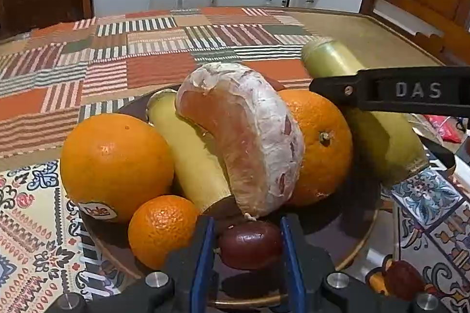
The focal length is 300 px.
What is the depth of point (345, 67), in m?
0.18
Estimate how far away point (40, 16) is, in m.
1.85
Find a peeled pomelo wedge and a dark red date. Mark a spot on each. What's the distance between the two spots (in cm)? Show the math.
Peeled pomelo wedge: at (244, 136), depth ≈ 12.6 cm
Dark red date: at (249, 244), depth ≈ 11.1 cm
Offset in the image plane ≈ 4.2 cm
Depth offset = 12.6 - 11.1 = 1.5 cm
Straight-line distance = √(offset in the image plane² + depth offset²) = √(4.2² + 1.5²) = 4.5 cm
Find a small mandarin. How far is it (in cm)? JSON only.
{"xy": [162, 229], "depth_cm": 11.9}
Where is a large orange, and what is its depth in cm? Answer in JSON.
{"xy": [116, 165], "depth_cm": 12.7}
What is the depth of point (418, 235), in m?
0.18
